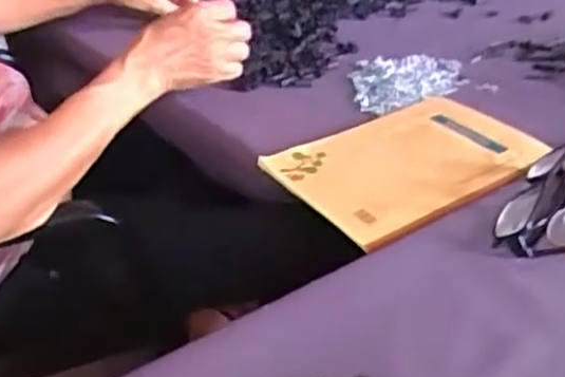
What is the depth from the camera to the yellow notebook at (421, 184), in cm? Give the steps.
Edge pixels: (258, 164), (550, 147)
Real size across the line of sight: about 24.3 cm
Size in pixels = sqrt((550 - 258)^2 + (164 - 147)^2) = 292 px
Focal length: about 710 px
Distance from the camera = focal length * real size / size in pixels = 710 * 24.3 / 292 = 59.1 cm
